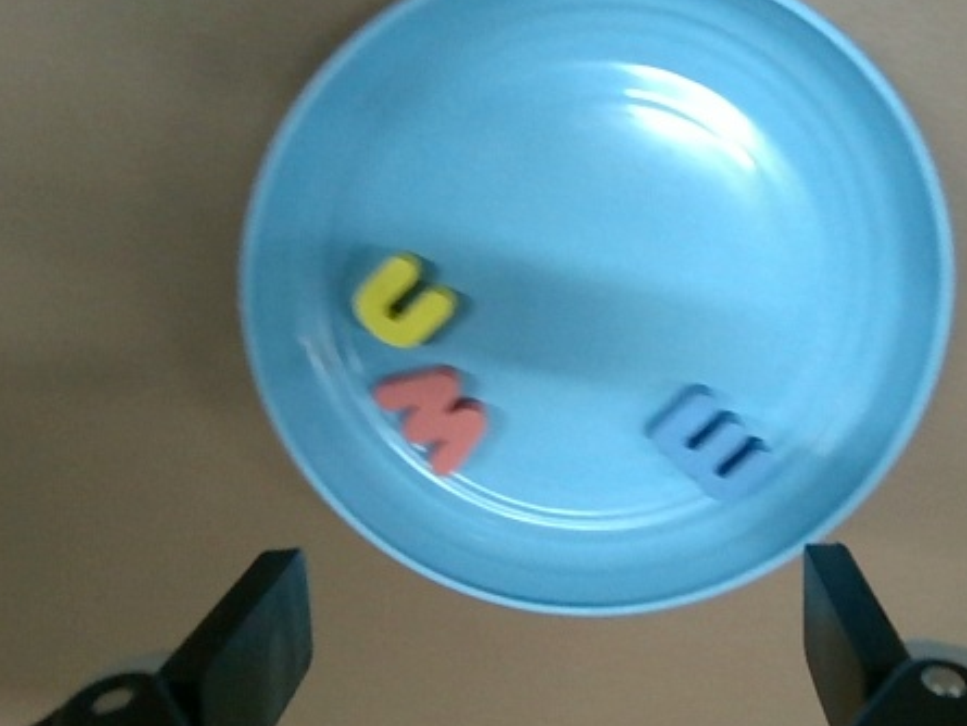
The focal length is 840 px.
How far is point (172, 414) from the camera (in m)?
0.26
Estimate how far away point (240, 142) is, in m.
0.24
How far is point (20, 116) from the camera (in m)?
0.23
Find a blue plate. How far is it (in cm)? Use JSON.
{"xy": [663, 188], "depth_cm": 24.4}
